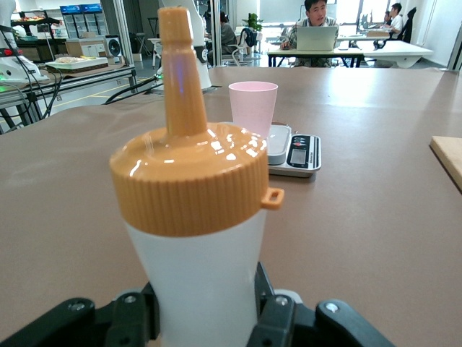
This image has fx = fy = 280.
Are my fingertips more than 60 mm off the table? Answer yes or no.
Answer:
Yes.
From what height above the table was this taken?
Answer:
Approx. 206 mm.
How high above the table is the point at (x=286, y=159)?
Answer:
Approx. 22 mm.
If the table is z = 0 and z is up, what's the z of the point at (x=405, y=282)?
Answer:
Approx. 0 mm.
